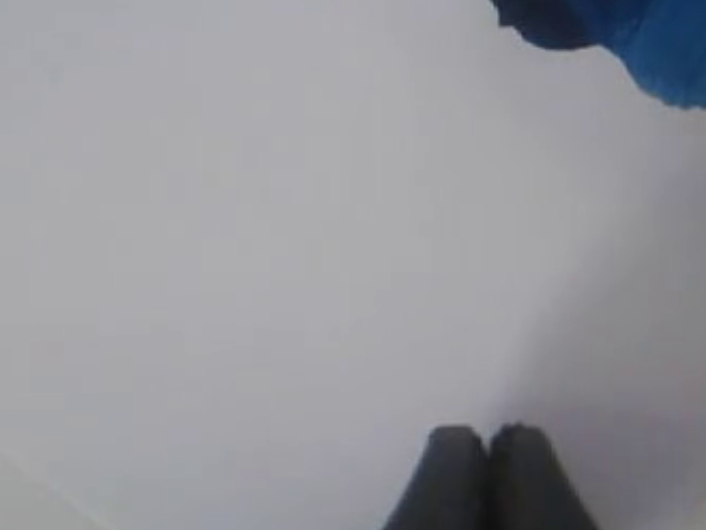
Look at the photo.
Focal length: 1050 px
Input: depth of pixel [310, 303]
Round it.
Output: 14 centimetres
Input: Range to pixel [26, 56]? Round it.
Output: 15 centimetres
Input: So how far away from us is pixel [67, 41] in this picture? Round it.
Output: 15 centimetres
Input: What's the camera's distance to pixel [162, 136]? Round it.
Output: 15 centimetres
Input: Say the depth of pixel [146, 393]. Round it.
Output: 14 centimetres
